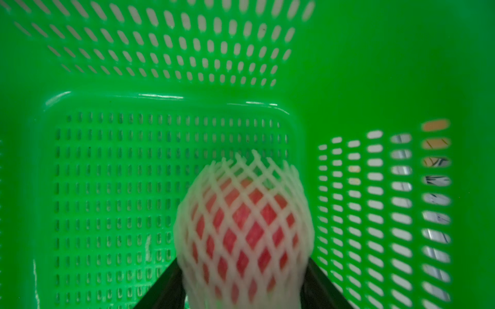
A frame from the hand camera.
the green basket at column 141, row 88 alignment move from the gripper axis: 7.2 cm to the left / 7.6 cm up.
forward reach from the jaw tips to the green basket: 6.6 cm.
